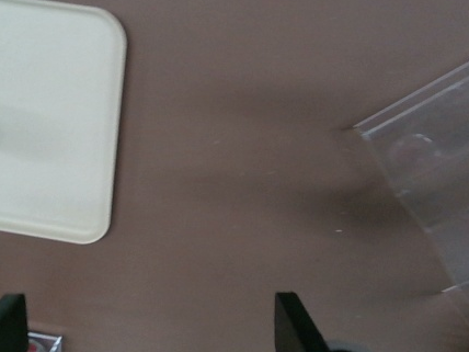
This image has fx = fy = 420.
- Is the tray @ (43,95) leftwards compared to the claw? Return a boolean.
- True
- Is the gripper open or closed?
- Open
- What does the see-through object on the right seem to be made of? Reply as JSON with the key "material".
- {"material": "clear plastic"}
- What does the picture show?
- A brown surface seen from a gripper's camera, with a white tray with rounded corners at the upper left, a clear plastic-looking object at the right, and dark gripper fingers at the bottom edge.
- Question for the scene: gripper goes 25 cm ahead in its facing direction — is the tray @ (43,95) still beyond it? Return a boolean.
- True
